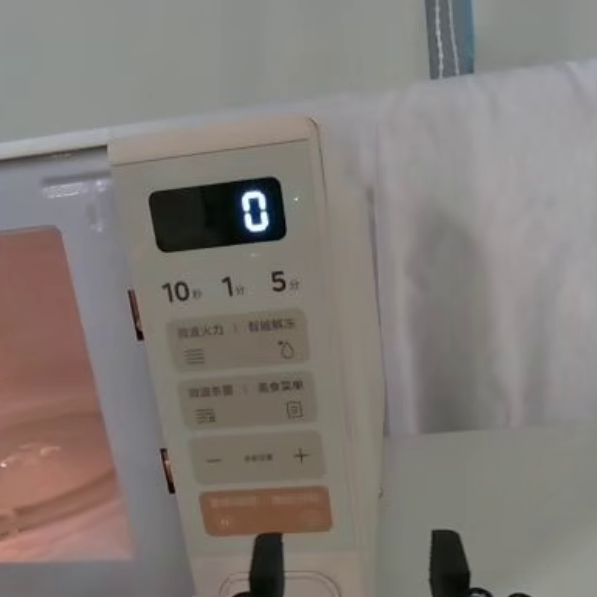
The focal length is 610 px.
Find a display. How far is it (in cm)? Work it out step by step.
Position in the image: (227, 214)
Edges: (153, 223), (282, 207)
Size in pixels = √((282 - 153)² + (223 - 207)²) = 130 px
Real size ≈ 5.1 cm
Distance = focal length × real size / size in pixels = 610 × 5.1 / 130 = 23.9 cm
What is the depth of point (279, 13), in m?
0.689
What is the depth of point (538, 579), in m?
0.340
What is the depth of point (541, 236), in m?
0.562
